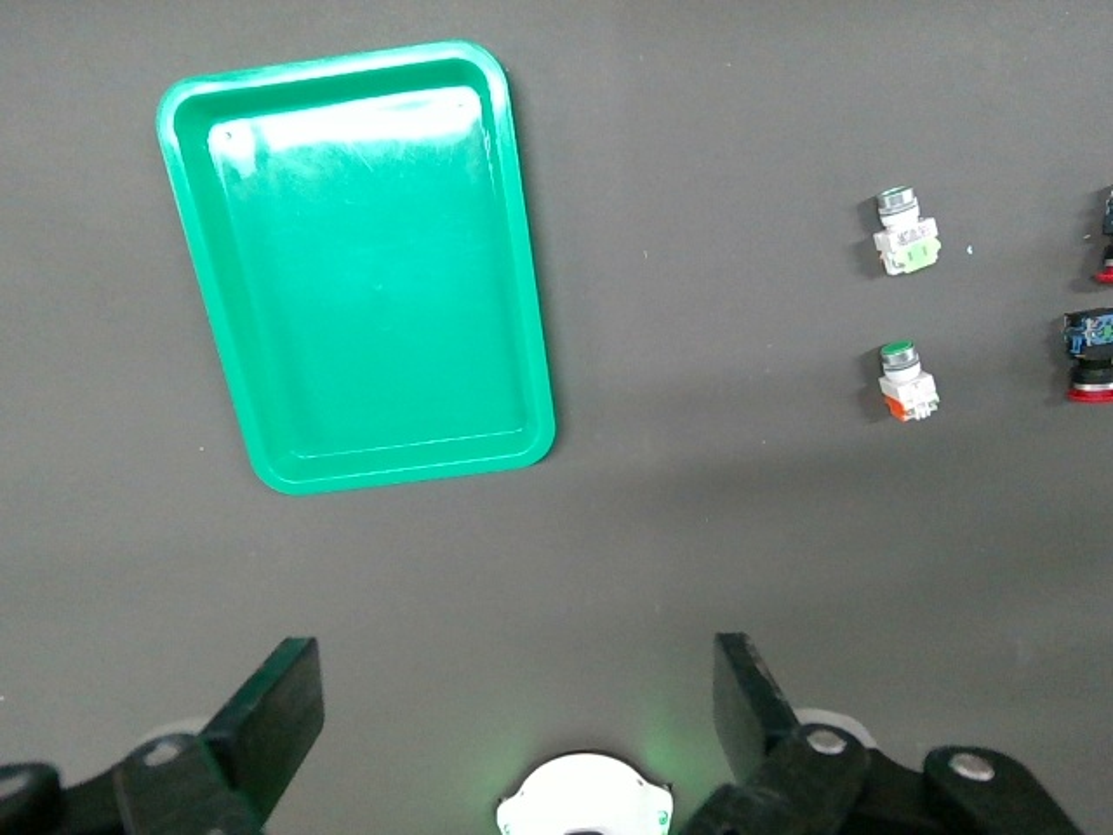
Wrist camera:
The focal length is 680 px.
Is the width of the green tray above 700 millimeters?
nope
